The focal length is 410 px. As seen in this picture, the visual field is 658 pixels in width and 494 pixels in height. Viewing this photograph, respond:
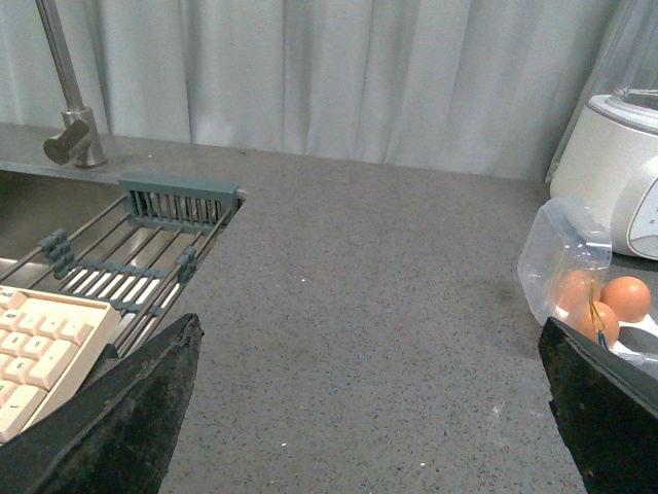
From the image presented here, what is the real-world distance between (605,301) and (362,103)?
1.568ft

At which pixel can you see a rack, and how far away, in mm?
(134, 256), 587 mm

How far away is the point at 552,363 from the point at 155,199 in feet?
2.160

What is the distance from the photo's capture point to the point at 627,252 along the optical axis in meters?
0.519

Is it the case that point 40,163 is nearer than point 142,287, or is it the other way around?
point 142,287

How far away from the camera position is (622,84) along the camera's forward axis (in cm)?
57.3

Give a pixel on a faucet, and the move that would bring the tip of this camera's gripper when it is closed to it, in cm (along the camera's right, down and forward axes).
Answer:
(73, 114), offset (-39.5, -22.7, 51.1)

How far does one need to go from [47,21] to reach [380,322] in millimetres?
593

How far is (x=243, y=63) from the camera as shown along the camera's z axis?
691 mm

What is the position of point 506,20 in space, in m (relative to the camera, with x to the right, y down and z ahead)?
(0.264, -0.345, 0.602)

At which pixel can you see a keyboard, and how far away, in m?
(42,344), 0.312 m

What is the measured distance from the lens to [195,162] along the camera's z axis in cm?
72.7

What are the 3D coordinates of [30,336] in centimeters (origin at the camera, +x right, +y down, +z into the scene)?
(-23.5, 6.5, 32.0)

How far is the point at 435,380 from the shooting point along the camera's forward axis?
349mm

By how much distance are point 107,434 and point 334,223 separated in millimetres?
510

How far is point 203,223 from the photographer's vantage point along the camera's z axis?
0.657 m

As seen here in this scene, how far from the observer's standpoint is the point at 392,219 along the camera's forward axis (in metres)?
0.588

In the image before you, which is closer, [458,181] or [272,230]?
[272,230]

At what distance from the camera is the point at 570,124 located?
25.86 inches
